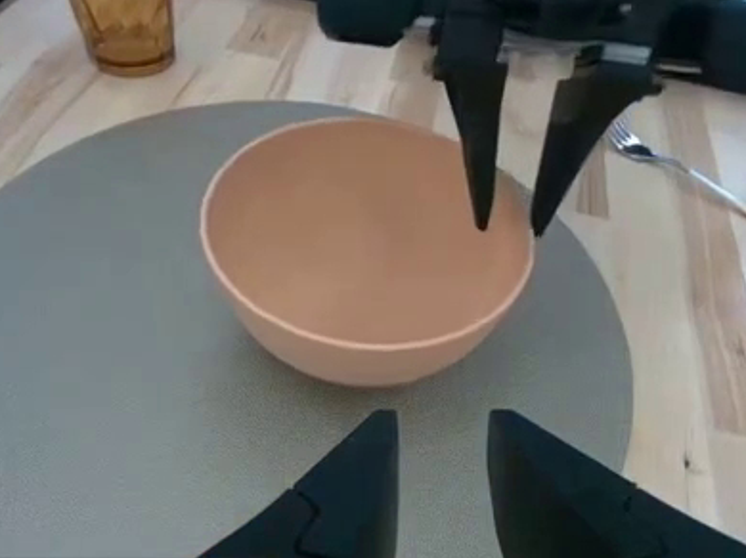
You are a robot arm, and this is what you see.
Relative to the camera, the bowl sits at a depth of 341mm.
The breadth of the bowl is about 146mm.
